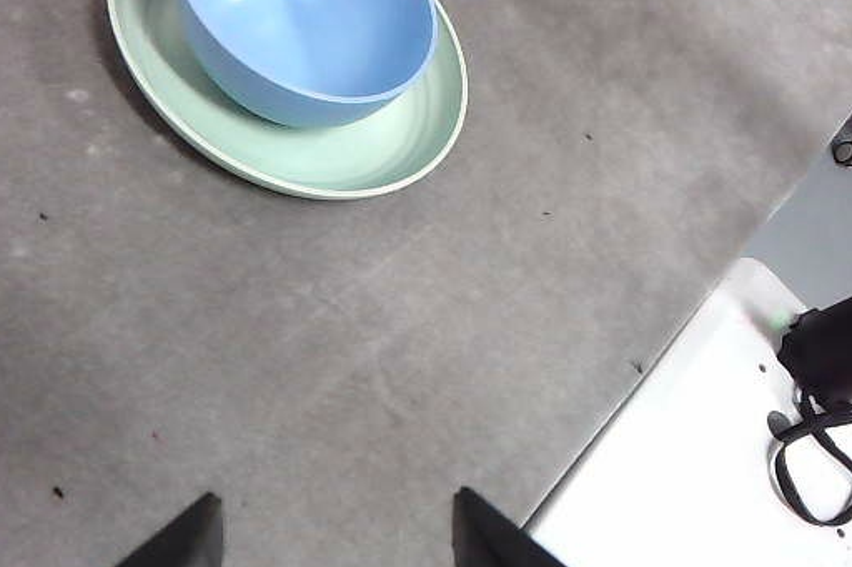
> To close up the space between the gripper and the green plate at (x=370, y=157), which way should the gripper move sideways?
Right
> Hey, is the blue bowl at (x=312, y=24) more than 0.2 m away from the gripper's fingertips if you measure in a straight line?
Yes
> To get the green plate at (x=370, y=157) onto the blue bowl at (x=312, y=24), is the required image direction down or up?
Up
